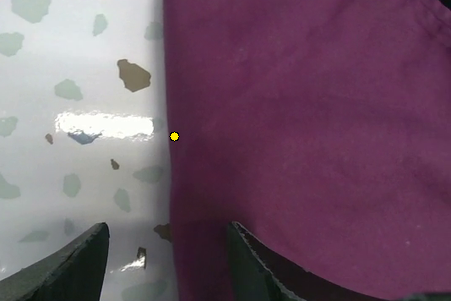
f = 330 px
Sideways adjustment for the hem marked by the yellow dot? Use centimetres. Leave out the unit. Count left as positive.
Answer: -0.2
